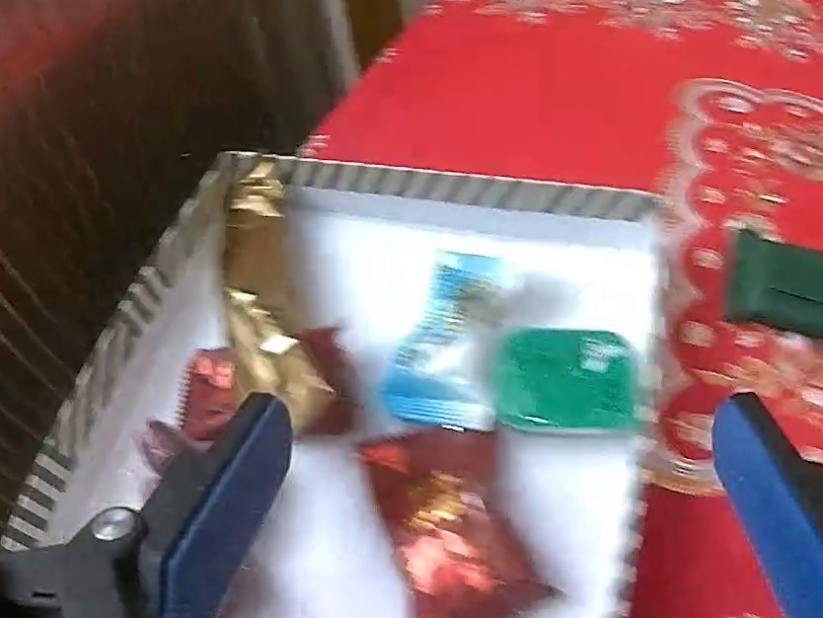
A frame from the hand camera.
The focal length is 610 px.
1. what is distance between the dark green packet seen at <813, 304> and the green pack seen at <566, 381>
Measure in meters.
0.121 m
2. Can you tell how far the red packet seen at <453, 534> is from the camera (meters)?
0.181 m
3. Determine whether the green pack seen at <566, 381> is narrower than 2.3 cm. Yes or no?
no
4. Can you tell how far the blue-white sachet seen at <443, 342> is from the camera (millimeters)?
226 mm
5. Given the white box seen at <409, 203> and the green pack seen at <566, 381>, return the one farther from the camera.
the white box
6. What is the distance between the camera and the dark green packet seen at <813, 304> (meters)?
0.246 m
